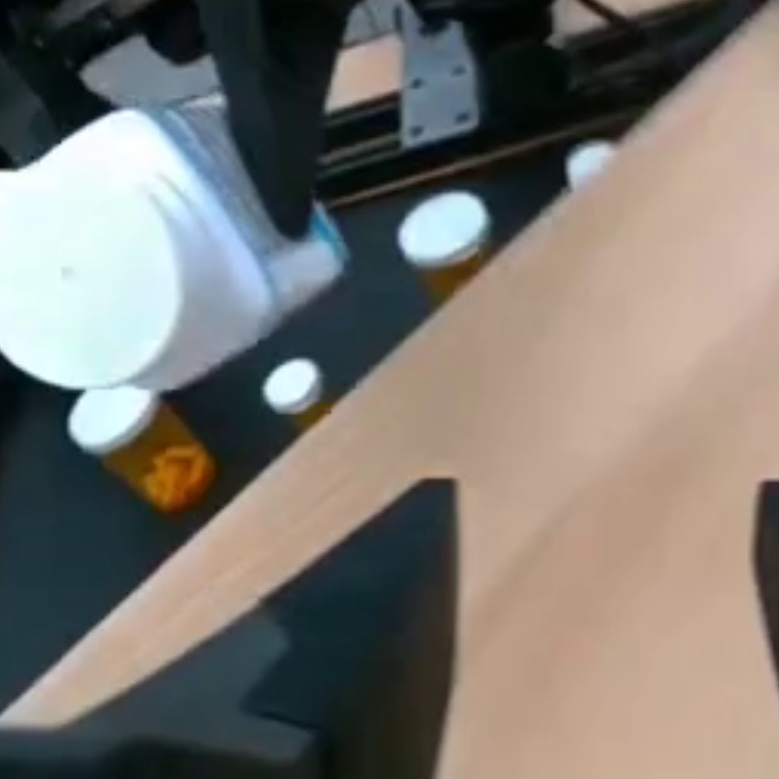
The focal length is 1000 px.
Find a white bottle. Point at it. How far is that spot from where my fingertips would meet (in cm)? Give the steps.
Where the fingertips would meet: pixel (603, 535), depth ≈ 11.0 cm
White bottle: pixel (139, 274), depth ≈ 19.8 cm
Ahead = object depth - fingertip depth = 19.8 - 11.0 = 8.8 cm
Right of the fingertips ≈ -8.4 cm
Down from the fingertips ≈ -3.7 cm
Straight-line distance = √(ahead² + right² + down²) = √(8.8² + (-8.4)² + (-3.7)²) = 12.7 cm
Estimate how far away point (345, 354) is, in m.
0.550
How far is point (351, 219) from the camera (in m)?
0.625
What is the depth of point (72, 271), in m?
0.202
